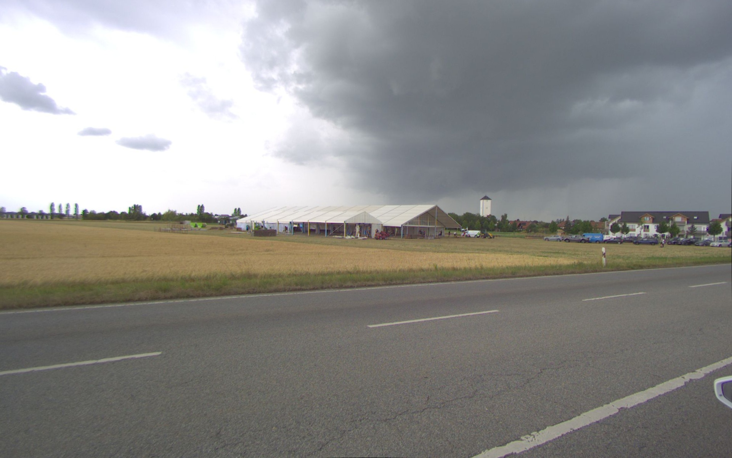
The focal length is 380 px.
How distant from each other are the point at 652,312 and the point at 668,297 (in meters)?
2.35

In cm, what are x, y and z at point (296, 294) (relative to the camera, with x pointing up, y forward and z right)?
(-142, 891, -173)

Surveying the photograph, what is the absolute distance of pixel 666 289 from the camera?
10454 millimetres

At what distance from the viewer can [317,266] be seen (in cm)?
1443

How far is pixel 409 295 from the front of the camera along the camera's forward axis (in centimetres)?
887

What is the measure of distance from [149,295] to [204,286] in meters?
1.21

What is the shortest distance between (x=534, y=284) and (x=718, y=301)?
4.04 metres

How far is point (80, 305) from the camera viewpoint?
23.6 ft

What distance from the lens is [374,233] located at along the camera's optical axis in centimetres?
7128

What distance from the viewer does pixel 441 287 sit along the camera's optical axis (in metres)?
10.3

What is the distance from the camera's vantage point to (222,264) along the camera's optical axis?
46.0 feet

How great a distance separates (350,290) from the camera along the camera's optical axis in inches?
374

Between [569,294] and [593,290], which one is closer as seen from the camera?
[569,294]

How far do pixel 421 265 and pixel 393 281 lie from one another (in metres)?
5.59

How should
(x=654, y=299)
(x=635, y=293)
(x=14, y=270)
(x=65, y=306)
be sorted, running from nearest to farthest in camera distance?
(x=65, y=306) → (x=654, y=299) → (x=635, y=293) → (x=14, y=270)

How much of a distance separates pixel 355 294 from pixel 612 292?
6.79m

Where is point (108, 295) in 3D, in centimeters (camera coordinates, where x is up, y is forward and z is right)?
(-129, 792, -549)

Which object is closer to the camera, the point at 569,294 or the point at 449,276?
the point at 569,294

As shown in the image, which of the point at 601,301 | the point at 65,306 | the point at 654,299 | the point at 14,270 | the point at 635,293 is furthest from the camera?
the point at 14,270

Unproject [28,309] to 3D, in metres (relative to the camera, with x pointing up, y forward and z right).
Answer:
(-1.34, 6.73, -6.10)

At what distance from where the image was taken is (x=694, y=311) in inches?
296

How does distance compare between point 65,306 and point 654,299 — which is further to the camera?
point 654,299

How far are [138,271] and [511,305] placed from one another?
10.7 m
